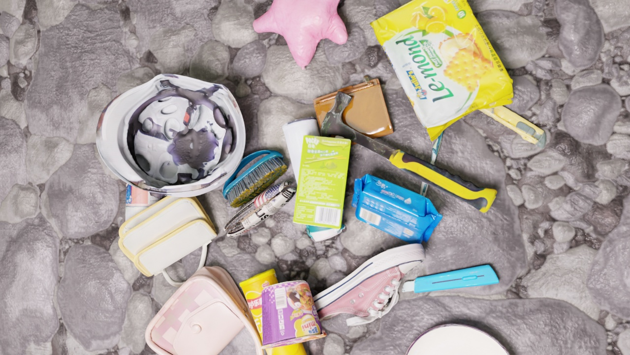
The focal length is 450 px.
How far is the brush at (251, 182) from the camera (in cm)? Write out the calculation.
Edge pixels: (224, 198), (280, 153)
Actual size parallel to the image plane ≈ 14.0 cm
Apparent size = √((280 - 224)² + (198 - 153)²) = 72 px
Distance = focal length × actual size / apparent size = 450 × 14.0 / 72 = 87.5 cm
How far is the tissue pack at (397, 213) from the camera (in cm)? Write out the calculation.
Edge pixels: (354, 182), (440, 220)
Actual size parallel to the image plane ≈ 16.5 cm
Apparent size = √((440 - 354)² + (220 - 182)²) = 94 px
Distance = focal length × actual size / apparent size = 450 × 16.5 / 94 = 79.0 cm
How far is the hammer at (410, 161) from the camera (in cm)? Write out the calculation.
Edge pixels: (328, 111), (497, 193)
Actual size parallel to the image plane ≈ 32.9 cm
Apparent size = √((497 - 328)² + (193 - 111)²) = 188 px
Distance = focal length × actual size / apparent size = 450 × 32.9 / 188 = 78.8 cm
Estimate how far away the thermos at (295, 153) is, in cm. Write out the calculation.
Edge pixels: (296, 119), (328, 239)
Actual size parallel to the image plane ≈ 23.1 cm
Apparent size = √((328 - 296)² + (239 - 119)²) = 124 px
Distance = focal length × actual size / apparent size = 450 × 23.1 / 124 = 83.8 cm
